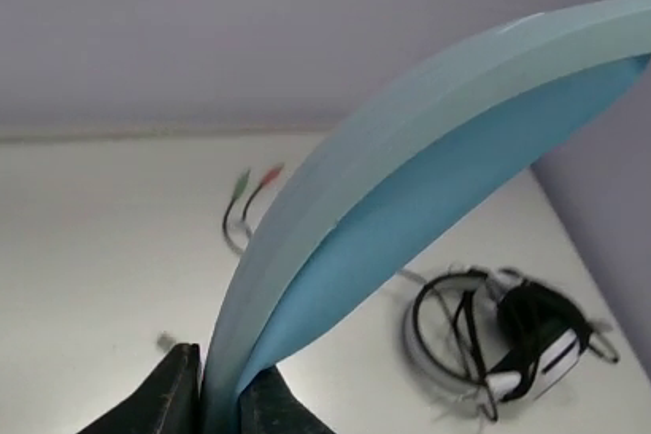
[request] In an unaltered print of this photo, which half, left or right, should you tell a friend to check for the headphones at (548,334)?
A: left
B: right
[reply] B: right
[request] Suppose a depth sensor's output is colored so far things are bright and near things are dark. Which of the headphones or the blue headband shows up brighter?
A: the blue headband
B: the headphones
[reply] B: the headphones
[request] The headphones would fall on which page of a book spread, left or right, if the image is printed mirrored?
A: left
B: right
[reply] A: left
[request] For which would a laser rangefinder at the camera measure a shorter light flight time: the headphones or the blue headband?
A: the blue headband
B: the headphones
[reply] A: the blue headband
